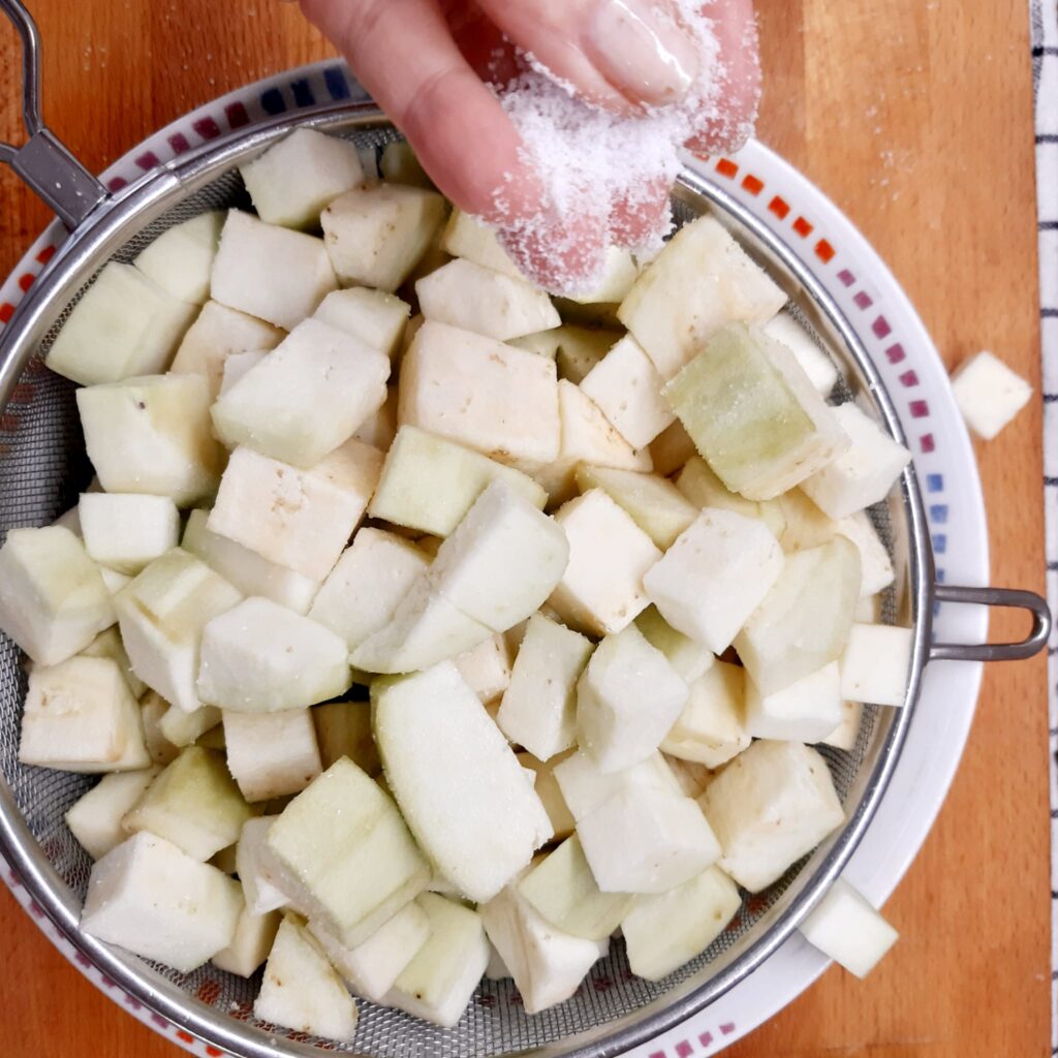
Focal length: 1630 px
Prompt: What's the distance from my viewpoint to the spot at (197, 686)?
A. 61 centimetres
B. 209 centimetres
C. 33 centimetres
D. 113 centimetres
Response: C.

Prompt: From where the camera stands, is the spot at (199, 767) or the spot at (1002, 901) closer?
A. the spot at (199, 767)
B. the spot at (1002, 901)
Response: A.

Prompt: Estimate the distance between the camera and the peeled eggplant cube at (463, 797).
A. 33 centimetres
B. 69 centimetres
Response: A.

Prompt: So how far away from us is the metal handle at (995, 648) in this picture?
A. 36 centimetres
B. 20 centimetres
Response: A.

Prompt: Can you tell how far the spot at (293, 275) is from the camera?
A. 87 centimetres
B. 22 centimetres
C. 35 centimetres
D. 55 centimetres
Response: C.

